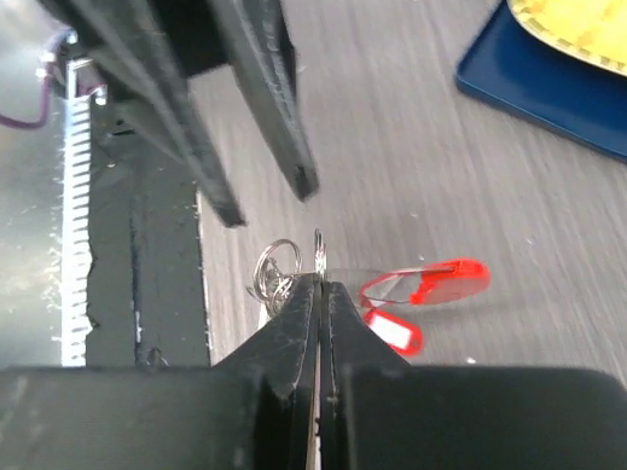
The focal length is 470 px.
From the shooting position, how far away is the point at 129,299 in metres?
0.39

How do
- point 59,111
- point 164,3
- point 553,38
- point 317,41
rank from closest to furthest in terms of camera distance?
point 164,3
point 553,38
point 317,41
point 59,111

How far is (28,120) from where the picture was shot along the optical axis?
18.55 inches

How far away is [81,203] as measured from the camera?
428 millimetres

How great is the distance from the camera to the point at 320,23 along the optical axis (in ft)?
1.41

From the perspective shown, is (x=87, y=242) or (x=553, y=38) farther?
(x=87, y=242)

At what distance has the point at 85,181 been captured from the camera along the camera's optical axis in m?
0.43

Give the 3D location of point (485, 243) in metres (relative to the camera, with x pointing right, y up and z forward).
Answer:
(0.126, -0.006, 0.342)

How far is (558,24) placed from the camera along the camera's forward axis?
35.7cm

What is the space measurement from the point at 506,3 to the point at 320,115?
184 millimetres

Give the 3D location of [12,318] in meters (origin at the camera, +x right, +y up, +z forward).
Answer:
(-0.257, -0.071, 0.410)

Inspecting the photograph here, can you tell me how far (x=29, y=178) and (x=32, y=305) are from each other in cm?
12.3

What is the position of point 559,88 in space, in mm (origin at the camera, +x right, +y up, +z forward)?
(193, 114, 361)

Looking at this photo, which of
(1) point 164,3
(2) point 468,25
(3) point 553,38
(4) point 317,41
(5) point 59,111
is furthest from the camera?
(5) point 59,111

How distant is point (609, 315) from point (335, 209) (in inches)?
8.17

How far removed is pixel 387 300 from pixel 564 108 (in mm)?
202

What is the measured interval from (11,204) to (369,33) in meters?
0.36

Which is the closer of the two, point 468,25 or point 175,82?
point 175,82

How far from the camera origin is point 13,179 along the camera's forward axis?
0.45 meters

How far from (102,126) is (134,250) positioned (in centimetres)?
13.3

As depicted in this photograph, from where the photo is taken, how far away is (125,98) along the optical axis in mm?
162

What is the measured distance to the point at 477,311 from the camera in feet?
1.08

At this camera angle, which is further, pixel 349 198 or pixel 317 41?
pixel 317 41
